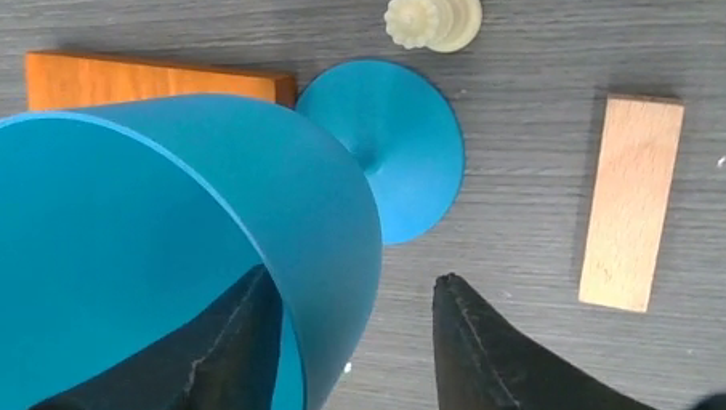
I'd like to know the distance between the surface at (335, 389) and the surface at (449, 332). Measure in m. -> 0.214
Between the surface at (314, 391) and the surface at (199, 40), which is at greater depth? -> surface at (199, 40)
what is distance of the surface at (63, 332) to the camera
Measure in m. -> 0.165
